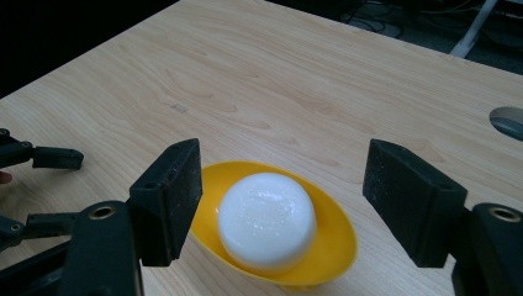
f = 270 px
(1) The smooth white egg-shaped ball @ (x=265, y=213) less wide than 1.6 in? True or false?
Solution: False.
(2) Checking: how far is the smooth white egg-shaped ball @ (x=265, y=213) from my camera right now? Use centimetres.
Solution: 17.1 cm, roughly.
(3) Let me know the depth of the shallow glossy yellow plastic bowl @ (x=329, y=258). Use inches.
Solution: 6.7 in.
